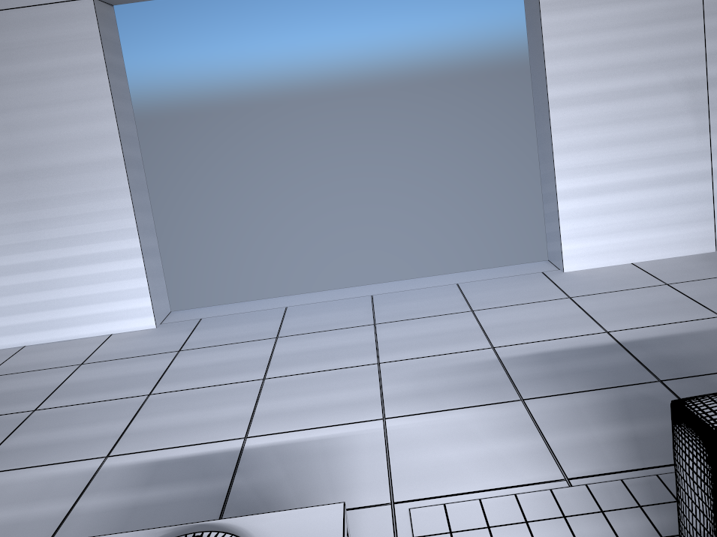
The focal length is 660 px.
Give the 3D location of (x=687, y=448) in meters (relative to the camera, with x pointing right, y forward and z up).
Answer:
(0.78, 1.61, -0.42)

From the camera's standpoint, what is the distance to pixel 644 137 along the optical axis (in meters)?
4.35

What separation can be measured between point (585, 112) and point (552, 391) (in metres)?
2.17

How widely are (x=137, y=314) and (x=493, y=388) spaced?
8.70ft

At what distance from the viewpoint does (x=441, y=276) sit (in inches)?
193

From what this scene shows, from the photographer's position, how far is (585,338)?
3452 mm

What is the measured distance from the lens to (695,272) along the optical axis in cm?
420

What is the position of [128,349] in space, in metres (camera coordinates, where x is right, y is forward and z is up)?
(-1.46, 4.29, -0.51)

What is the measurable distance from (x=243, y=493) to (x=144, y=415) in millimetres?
987

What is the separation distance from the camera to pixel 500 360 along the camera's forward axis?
3.35m

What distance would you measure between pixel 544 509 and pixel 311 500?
2.63 ft

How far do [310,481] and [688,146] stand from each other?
341 centimetres

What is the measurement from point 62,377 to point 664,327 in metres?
3.37

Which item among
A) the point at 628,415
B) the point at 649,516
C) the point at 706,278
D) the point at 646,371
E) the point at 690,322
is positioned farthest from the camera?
the point at 706,278

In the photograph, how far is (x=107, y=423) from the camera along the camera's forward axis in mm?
3294

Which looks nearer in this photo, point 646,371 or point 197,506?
point 197,506

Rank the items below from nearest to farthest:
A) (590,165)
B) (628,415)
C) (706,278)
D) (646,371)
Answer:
(628,415) < (646,371) < (706,278) < (590,165)

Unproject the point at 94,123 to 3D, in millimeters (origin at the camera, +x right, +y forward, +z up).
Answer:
(-1734, 4293, 952)

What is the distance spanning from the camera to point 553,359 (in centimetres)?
327

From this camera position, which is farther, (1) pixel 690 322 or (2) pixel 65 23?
(2) pixel 65 23

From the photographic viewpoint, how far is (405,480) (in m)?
2.48

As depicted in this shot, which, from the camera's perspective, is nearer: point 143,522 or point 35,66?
point 143,522

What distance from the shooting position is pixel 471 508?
227 centimetres
